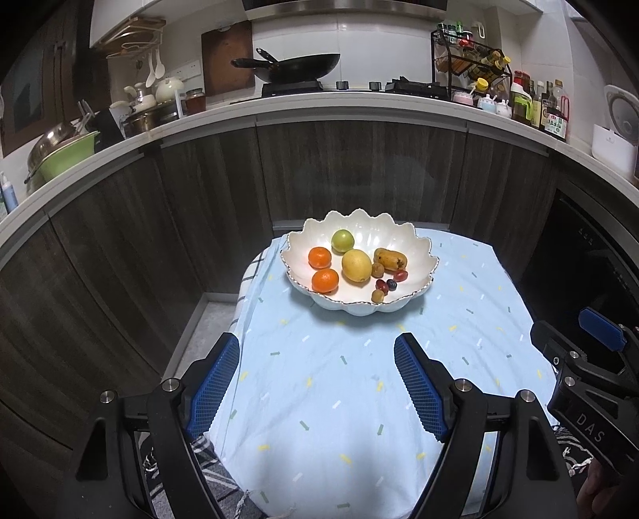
Roughly how far is point 284,356 from point 234,452 in the actual scene?
Answer: 16.1cm
Compared with point 448,368, is point 203,386 farther from the camera? (yes/no)
Answer: no
Say the depth of point 280,475.
Answer: 21.1cm
